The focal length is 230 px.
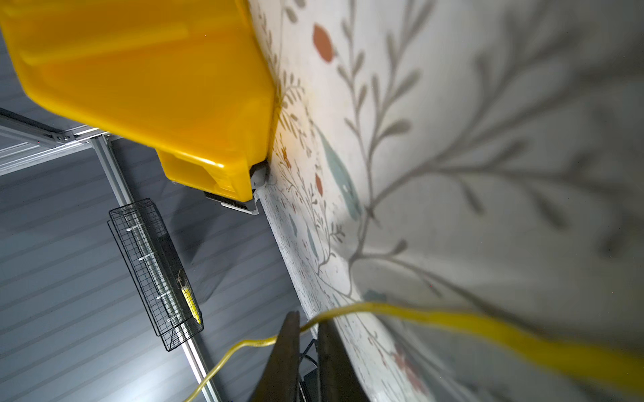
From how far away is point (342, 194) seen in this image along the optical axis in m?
0.073

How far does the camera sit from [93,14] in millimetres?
73

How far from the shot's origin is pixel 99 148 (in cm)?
66.3

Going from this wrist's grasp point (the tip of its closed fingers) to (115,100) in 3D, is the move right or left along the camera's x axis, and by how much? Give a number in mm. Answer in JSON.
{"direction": "left", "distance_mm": 62}

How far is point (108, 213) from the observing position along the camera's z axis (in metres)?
0.680

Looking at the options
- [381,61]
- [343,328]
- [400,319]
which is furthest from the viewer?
[343,328]

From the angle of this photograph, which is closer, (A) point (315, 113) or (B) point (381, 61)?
(B) point (381, 61)

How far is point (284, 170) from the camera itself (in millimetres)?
153

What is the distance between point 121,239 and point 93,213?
106 mm

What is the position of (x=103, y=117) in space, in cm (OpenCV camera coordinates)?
(-6.6, -2.3, 7.2)

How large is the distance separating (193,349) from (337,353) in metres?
0.860

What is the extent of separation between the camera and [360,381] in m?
0.184

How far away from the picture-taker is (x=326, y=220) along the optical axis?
10.2 cm

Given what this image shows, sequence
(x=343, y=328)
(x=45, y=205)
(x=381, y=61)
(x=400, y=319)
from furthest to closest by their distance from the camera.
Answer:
(x=45, y=205) → (x=343, y=328) → (x=400, y=319) → (x=381, y=61)

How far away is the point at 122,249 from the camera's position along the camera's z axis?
2.242ft

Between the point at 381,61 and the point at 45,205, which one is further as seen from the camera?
the point at 45,205

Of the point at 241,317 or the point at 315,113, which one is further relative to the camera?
the point at 241,317

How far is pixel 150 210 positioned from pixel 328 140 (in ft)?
2.671

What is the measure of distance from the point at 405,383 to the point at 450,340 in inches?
2.08

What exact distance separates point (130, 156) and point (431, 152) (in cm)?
88.6

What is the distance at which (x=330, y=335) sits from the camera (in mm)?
77

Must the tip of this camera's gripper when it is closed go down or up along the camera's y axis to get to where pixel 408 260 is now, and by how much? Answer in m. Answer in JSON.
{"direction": "up", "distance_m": 0.037}

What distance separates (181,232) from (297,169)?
751 millimetres

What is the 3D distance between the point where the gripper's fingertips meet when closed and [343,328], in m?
0.090

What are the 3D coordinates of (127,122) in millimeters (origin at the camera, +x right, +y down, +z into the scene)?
(-60, -23, 74)

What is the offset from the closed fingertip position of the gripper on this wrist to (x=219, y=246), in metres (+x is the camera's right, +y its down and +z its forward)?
(-0.307, 0.108, 0.667)

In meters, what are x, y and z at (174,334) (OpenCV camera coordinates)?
(-0.428, 0.411, 0.713)
